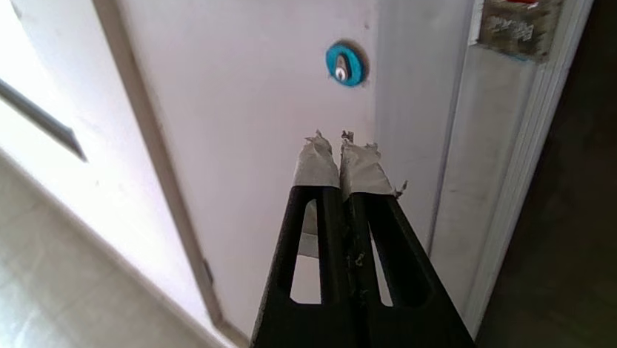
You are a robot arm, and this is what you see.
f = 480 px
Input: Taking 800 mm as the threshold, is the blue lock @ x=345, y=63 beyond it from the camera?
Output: No.
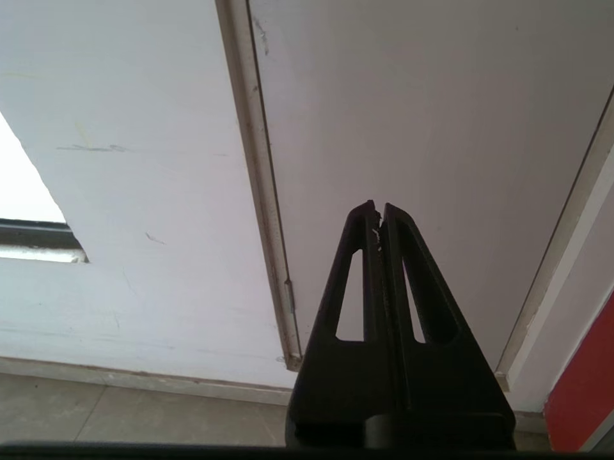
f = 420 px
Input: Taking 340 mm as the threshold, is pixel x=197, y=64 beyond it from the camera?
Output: Yes.
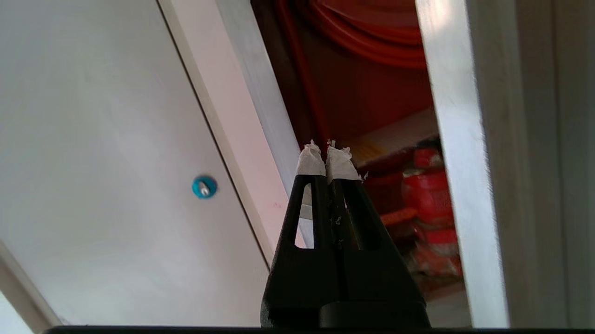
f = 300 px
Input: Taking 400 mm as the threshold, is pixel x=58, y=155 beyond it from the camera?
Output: Yes.
